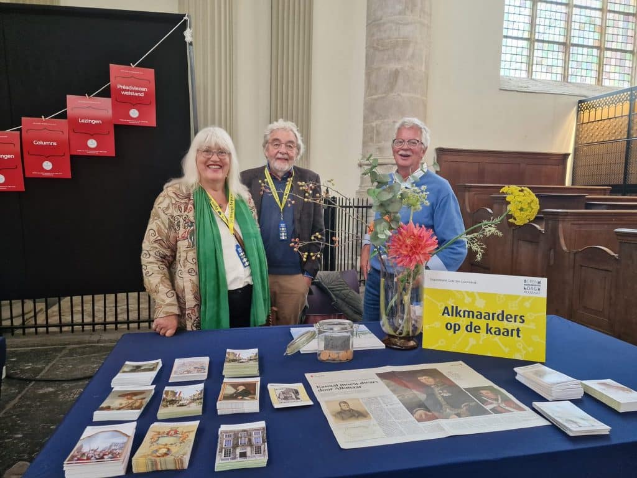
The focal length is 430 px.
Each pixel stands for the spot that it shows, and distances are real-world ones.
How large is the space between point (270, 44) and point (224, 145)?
216 inches

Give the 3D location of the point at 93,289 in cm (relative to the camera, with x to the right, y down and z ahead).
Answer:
(-166, 37, 321)

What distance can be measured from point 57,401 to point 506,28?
986 centimetres

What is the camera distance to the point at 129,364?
1259mm

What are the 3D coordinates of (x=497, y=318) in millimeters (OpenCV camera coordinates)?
(566, 252, 1369)

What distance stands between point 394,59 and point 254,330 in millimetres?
6325

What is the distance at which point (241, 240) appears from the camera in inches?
77.9

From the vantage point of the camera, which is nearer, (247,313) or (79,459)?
(79,459)

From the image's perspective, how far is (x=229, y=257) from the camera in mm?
1935

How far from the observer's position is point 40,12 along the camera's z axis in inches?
111

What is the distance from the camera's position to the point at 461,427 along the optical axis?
95 centimetres

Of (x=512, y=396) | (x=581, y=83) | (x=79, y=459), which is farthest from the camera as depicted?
(x=581, y=83)

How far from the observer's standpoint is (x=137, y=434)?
36.3 inches

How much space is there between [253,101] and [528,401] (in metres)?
6.49

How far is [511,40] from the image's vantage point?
8.98m

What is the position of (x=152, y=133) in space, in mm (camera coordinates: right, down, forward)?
(-1193, -759, 3125)

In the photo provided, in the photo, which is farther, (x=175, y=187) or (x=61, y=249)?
(x=61, y=249)

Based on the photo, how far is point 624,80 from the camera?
969cm

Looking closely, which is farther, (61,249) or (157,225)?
(61,249)

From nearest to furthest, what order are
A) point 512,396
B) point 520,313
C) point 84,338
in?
point 512,396 < point 520,313 < point 84,338

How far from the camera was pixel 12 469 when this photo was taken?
203 cm

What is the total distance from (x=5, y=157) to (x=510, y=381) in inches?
128

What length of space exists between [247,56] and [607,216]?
535cm
